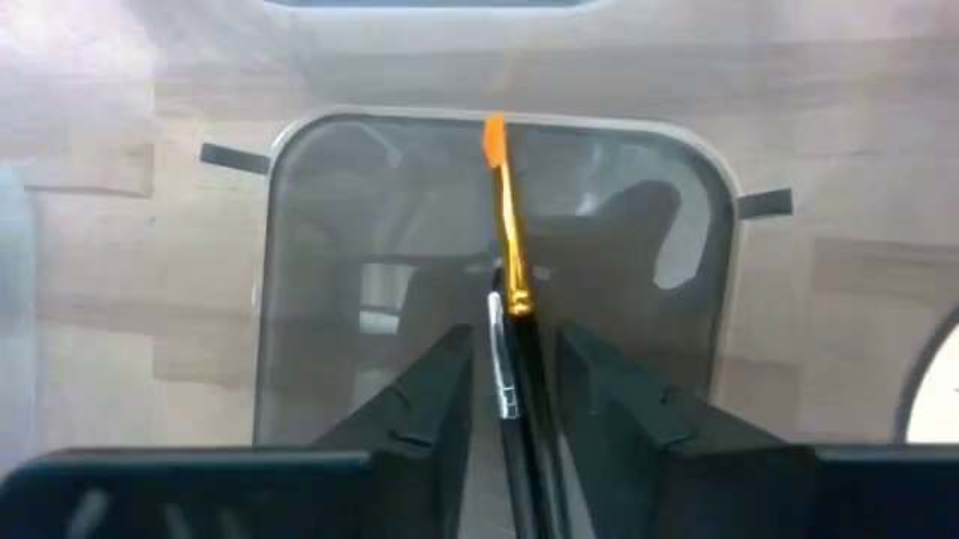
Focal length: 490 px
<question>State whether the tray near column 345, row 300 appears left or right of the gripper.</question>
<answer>left</answer>
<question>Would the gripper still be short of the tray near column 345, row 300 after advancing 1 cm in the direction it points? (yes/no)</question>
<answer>yes</answer>
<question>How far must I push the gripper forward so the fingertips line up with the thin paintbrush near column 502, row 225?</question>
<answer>about 2.3 cm</answer>
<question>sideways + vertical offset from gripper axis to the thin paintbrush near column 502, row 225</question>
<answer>left by 0.4 cm; up by 2.3 cm</answer>
